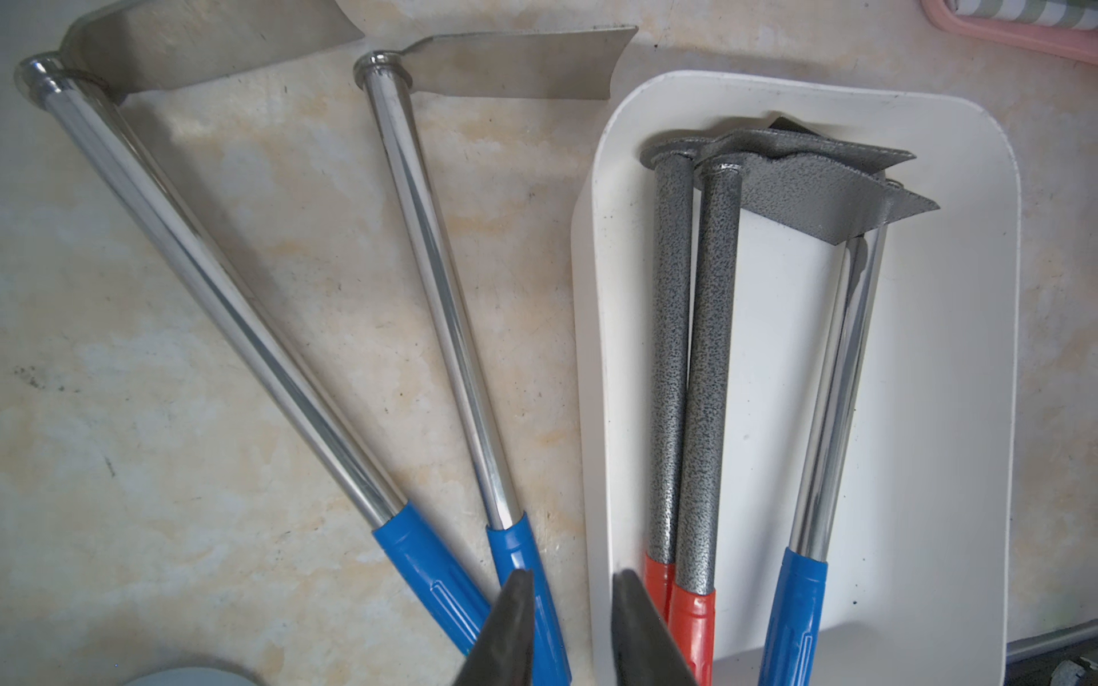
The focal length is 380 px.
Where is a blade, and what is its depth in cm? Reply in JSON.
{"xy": [558, 65], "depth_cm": 20.7}
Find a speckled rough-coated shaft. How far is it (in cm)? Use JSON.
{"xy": [722, 179], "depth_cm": 21.7}
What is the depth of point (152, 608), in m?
0.204
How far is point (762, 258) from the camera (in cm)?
26.4
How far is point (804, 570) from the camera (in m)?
0.244
